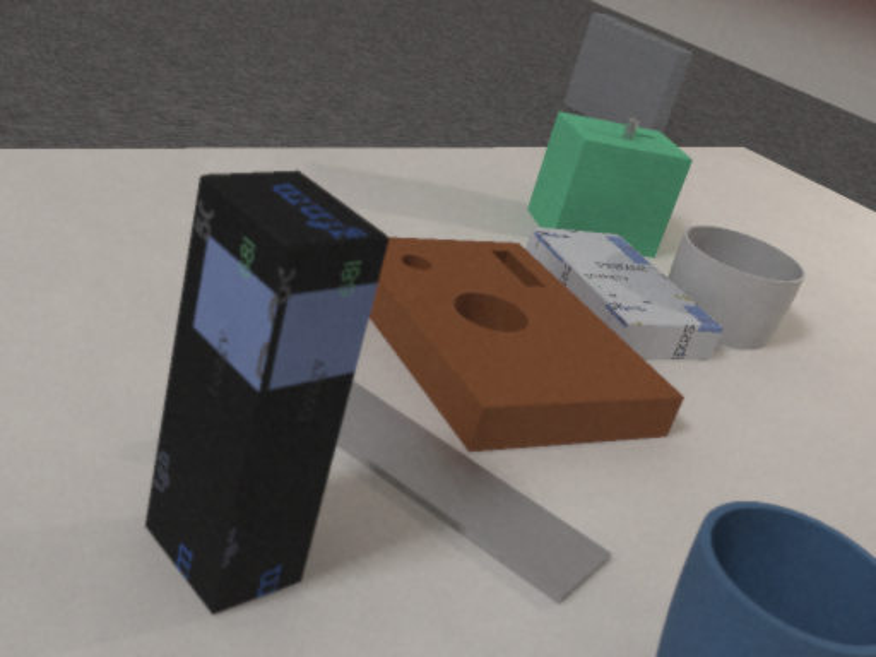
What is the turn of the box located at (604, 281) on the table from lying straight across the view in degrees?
68
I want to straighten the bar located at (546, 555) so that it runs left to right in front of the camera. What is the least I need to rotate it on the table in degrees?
38
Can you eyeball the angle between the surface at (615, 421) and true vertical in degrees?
0
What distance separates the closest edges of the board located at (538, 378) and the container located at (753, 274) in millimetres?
73
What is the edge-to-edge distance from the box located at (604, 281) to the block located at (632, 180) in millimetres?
19
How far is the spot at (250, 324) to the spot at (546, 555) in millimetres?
134
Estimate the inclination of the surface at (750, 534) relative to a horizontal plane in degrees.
88
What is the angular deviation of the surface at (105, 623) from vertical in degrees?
90
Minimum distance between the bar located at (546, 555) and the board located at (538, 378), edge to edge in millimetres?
7
